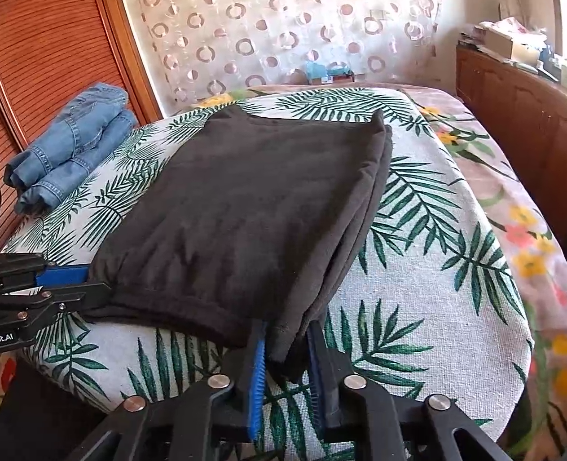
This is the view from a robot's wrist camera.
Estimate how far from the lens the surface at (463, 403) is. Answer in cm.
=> 8.0 centimeters
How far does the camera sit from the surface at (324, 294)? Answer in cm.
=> 12.7 centimeters
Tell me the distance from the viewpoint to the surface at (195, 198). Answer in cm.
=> 19.7 centimeters
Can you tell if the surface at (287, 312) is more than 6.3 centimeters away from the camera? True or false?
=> True
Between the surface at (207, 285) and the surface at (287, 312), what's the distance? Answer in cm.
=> 4.7 centimeters
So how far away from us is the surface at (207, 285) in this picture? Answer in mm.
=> 141 millimeters
